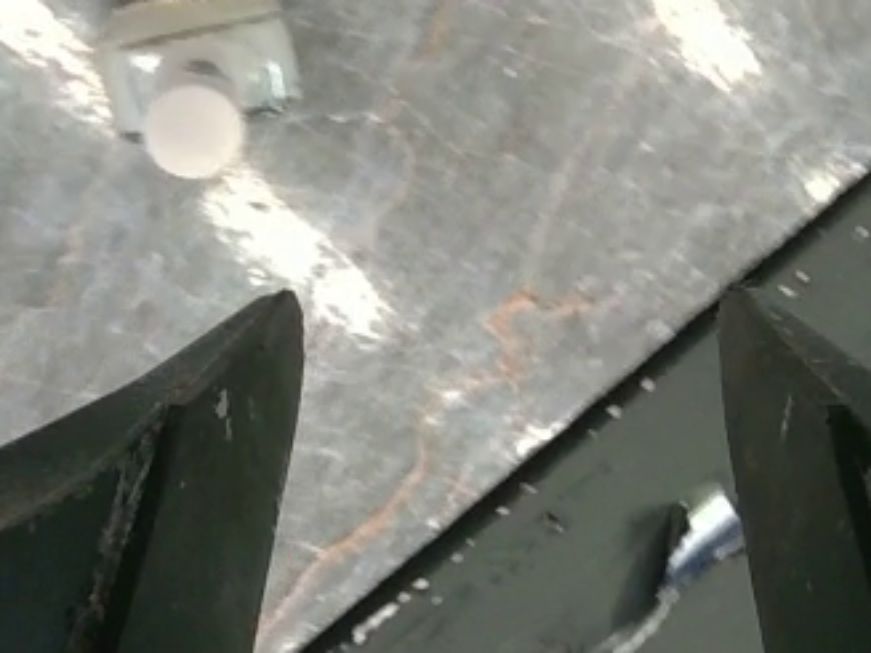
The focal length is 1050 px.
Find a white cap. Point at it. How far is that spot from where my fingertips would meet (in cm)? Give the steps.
Where the fingertips would meet: at (509, 318), depth ≈ 14.9 cm
White cap: at (195, 129), depth ≈ 16.3 cm
Ahead = object depth - fingertip depth = 16.3 - 14.9 = 1.4 cm
Right of the fingertips ≈ -4.9 cm
Down from the fingertips ≈ -2.8 cm
Total distance = √(ahead² + right² + down²) = √(1.4² + (-4.9)² + (-2.8)²) = 5.8 cm
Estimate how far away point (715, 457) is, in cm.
30.1
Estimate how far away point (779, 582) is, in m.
0.119
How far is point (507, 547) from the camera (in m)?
0.293
